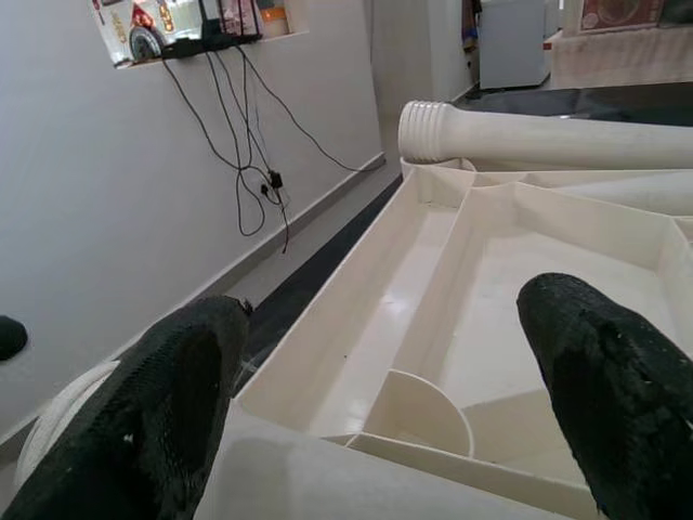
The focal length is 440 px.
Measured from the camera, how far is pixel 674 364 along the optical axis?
65 mm

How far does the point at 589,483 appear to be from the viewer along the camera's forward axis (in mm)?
77

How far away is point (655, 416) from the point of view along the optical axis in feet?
0.203

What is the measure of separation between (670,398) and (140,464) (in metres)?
0.075

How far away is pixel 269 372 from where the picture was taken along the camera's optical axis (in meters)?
0.177

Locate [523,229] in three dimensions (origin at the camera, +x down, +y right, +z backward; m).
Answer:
(-0.018, 0.112, -0.281)

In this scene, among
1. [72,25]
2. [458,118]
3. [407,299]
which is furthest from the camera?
[72,25]

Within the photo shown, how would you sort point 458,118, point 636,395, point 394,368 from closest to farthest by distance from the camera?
1. point 636,395
2. point 394,368
3. point 458,118

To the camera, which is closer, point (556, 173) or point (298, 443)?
point (298, 443)

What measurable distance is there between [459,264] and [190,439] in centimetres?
20.7

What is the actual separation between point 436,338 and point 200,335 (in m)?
0.150

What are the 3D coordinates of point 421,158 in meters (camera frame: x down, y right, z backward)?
(-0.081, 0.060, -0.361)

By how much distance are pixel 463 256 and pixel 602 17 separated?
43.88 inches

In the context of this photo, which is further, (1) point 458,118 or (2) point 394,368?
(1) point 458,118

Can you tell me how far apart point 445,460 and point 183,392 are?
0.289 ft

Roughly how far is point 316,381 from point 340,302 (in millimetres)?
46

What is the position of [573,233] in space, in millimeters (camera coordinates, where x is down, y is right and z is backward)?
(-14, 132, -259)

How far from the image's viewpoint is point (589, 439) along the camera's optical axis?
7.5 centimetres

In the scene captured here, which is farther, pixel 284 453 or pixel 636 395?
pixel 284 453

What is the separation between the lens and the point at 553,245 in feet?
0.862

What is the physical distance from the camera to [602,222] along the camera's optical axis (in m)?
0.249

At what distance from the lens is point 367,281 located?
255mm

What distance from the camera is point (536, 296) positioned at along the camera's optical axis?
0.308ft
